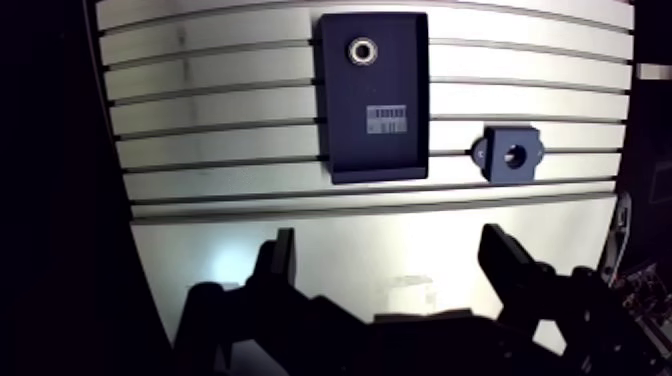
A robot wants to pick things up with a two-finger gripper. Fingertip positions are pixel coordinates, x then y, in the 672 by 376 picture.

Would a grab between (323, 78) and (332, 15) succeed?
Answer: No

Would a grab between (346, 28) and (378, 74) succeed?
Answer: Yes

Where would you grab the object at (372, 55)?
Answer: [[358, 73], [365, 30]]

